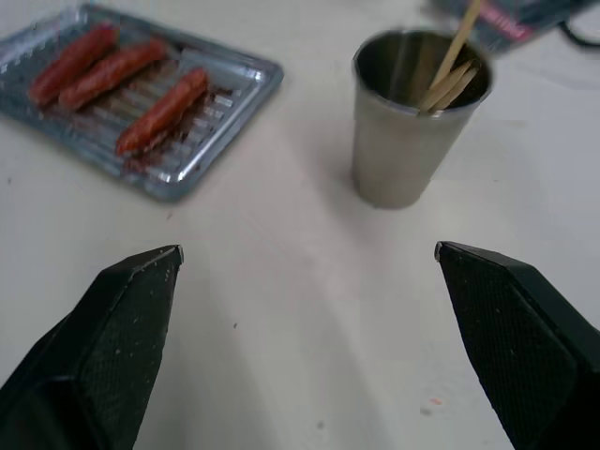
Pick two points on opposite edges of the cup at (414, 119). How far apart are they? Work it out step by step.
True span: about 5.9 cm
Edges: (355, 119), (467, 120)
Span in the image = sqrt((467 - 355)^2 + (120 - 119)^2) = 112 px
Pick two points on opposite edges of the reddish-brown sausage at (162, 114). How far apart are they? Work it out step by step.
True span: about 2.2 cm
Edges: (154, 105), (171, 124)
Span in the image = sqrt((171 - 154)^2 + (124 - 105)^2) = 25 px
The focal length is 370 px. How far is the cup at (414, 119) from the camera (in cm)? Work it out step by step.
Depth = focal length * true span / span in the image = 370 * 5.9 / 112 = 19.5 cm
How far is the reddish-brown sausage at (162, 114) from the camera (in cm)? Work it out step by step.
Depth = focal length * true span / span in the image = 370 * 2.2 / 25 = 32.6 cm
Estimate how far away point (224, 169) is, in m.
0.28
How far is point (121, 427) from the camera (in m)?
0.07
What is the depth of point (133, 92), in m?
0.34
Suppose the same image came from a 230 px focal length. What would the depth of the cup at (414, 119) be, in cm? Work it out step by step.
Depth = focal length * true span / span in the image = 230 * 5.9 / 112 = 12.1 cm
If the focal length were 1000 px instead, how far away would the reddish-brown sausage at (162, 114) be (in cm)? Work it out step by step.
Depth = focal length * true span / span in the image = 1000 * 2.2 / 25 = 88.0 cm
